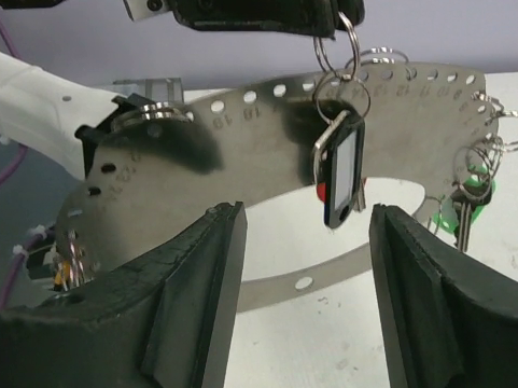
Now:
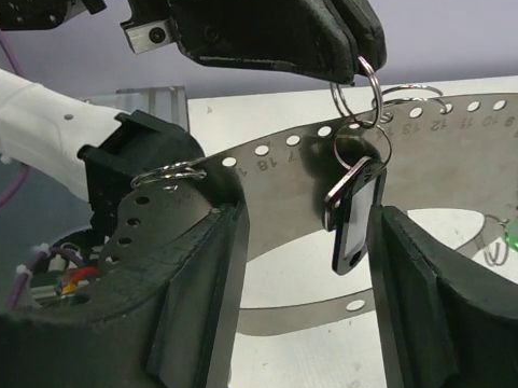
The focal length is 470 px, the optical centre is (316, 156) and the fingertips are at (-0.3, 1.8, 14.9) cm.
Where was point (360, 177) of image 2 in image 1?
[342, 129]
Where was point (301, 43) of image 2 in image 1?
[286, 2]
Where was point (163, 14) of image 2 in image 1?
out of view
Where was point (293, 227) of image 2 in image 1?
[263, 188]
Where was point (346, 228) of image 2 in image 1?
[334, 182]
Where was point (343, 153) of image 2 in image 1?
[323, 108]
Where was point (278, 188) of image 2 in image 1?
[258, 141]
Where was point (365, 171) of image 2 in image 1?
[346, 124]
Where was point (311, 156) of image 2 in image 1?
[293, 112]
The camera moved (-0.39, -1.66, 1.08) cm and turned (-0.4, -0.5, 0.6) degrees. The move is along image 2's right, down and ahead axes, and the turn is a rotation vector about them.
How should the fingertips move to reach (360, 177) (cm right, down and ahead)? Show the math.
Same point in image 1: (342, 129)
Lens distortion: small
Without the rotation = (342, 129) rotated by (0.4, 0.5, -0.6) degrees = (346, 125)
Shift in y = 125 - 177 = -52 px
Pixels from centre = 125 - 156 = -31 px
Depth = (focal length · move down - pixels from centre · move ahead) / shift = (470 · (-1.66) - (-31) · 1.08) / (-52) = (-780.2 - (-33.48)) / (-52) = -746.72 / (-52) = 14.4 cm
Right of the camera = (x - centre x) · depth / focal length = (360 - 316) · 14.4 / 470 = 1.3 cm
Down from the camera = (y - centre y) · depth / focal length = (177 - 156) · 14.4 / 470 = 0.6 cm
From the fingertips = (right, down, depth) - fingertips = (1.3, 0.6, 14.4) - (-0.3, 1.8, 14.9) = (1.6, -1.2, -0.5) cm
Would closing now pinch that exact spot? maybe
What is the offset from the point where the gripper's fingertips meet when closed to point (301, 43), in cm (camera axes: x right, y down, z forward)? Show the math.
Same point in image 1: (286, 2)
Lens distortion: small
Without the rotation = (286, 2) rotated by (0.4, 0.5, -0.6) degrees = (288, -1)
Shift in y = -1 - 43 = -44 px
Pixels from centre = -1 - 156 = -157 px
Depth = (focal length · move down - pixels from centre · move ahead) / shift = (470 · (-1.66) - (-157) · 1.08) / (-44) = (-780.2 - (-169.56)) / (-44) = -610.64 / (-44) = 13.9 cm
Right of the camera = (x - centre x) · depth / focal length = (301 - 316) · 13.9 / 470 = -0.4 cm
Down from the camera = (y - centre y) · depth / focal length = (43 - 156) · 13.9 / 470 = -3.3 cm
From the fingertips = (right, down, depth) - fingertips = (-0.4, -3.3, 13.9) - (-0.3, 1.8, 14.9) = (-0.1, -5.1, -1.0) cm
Would closing now pinch that exact spot? no
